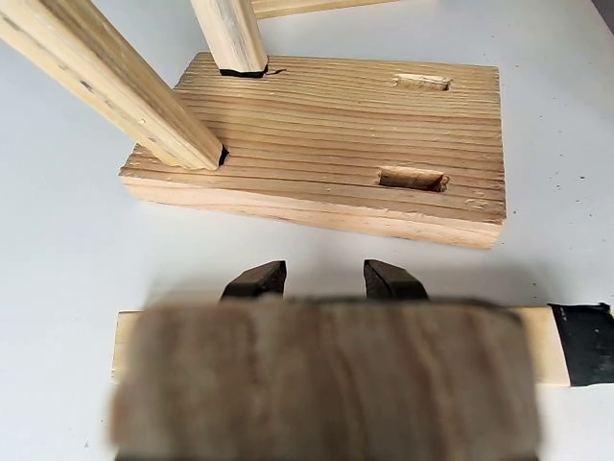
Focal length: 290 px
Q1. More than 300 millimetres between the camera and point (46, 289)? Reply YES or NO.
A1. NO

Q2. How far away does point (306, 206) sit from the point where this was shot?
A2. The camera is 171 millimetres from point (306, 206).

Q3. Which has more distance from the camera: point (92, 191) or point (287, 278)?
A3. Point (92, 191) is farther.

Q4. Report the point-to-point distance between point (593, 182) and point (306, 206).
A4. Roughly 182 millimetres.

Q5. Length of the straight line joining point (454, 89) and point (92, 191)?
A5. Roughly 263 millimetres.

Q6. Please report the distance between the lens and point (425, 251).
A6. Roughly 171 millimetres from the viewpoint.

